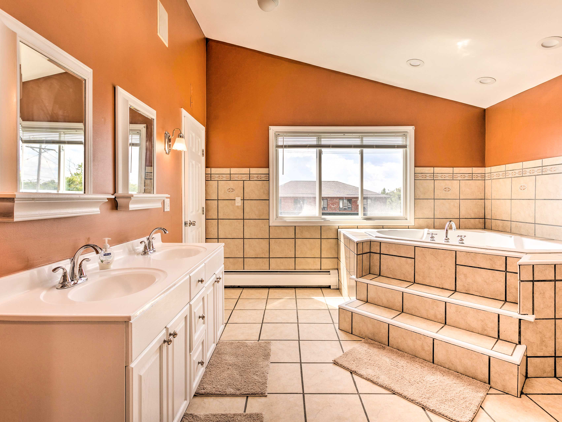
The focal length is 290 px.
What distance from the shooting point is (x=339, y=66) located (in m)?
3.37

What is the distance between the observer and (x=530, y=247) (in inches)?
101

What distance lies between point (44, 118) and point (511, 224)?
3979 mm

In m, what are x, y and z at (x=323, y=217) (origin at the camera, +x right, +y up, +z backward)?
(0.52, -0.08, -3.59)

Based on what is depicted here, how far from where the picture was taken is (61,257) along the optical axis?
4.28ft

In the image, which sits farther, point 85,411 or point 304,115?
point 304,115

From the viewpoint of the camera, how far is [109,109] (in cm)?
165

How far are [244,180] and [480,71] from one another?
2663mm

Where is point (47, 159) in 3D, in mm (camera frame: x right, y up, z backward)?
(-941, 207, -1200)

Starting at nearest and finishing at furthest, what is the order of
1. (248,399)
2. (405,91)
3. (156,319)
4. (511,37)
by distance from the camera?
(156,319)
(248,399)
(511,37)
(405,91)

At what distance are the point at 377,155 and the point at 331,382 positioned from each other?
2649 millimetres

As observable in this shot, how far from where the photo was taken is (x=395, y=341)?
211cm

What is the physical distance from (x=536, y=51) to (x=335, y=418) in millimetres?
3011

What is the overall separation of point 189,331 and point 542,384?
2.07 metres

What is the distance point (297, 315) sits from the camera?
2.75 m

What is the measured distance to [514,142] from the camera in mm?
3060

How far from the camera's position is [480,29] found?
7.10ft

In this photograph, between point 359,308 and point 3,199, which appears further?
point 359,308

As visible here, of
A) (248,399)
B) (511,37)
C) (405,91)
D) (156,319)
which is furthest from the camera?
(405,91)

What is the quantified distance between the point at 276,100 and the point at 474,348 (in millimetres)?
3074

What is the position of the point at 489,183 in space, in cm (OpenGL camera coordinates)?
(250, 33, -346)

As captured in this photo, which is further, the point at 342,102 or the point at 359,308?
the point at 342,102

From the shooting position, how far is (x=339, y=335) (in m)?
2.35
